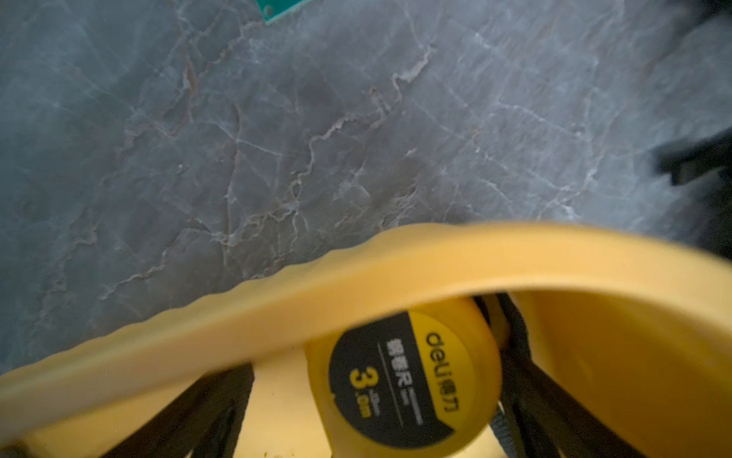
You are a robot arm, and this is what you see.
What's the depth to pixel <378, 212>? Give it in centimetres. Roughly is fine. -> About 9 centimetres.
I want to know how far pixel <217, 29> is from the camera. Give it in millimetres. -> About 81 millimetres.
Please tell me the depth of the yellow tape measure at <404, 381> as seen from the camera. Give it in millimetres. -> About 70 millimetres.
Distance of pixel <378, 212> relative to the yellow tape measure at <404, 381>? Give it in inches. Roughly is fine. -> About 2 inches.
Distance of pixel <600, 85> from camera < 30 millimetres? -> No.
